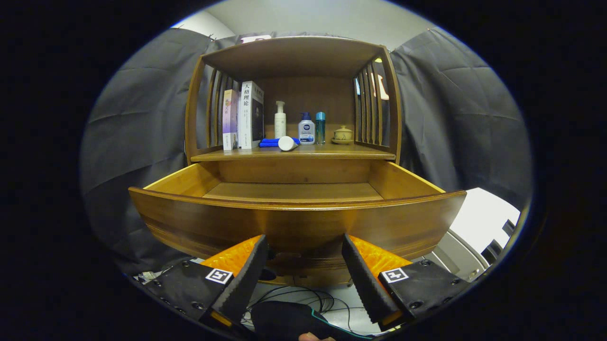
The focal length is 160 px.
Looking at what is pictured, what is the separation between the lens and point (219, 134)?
1.527 feet

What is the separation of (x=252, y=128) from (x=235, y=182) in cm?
20.6

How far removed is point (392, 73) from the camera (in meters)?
0.249

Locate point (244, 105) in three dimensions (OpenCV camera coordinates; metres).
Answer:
(-0.197, -0.257, 0.415)

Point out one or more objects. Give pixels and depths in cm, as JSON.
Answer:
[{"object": "white tube", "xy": [287, 143], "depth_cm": 34.9}, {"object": "white pump bottle", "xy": [280, 119], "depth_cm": 53.2}, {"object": "small lidded cup", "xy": [343, 134], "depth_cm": 55.3}, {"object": "blue-capped bottle", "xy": [307, 129], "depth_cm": 53.6}]

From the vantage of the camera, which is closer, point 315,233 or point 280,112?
point 315,233

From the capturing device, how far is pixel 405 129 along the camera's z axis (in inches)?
35.57

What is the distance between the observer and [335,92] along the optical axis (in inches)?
23.18

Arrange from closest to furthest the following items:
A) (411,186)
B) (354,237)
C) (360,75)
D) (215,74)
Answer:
(354,237), (411,186), (215,74), (360,75)

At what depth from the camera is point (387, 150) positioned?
0.366m

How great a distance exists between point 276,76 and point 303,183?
55.9 centimetres

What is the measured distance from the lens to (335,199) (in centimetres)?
36.3

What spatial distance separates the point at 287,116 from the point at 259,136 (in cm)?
17.8

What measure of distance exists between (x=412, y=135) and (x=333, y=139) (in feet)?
2.246

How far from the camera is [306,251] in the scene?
0.486ft

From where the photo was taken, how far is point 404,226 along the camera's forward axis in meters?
0.138

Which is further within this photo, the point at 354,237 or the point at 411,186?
the point at 411,186

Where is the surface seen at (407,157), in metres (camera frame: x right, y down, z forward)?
(0.736, -0.163, 0.964)
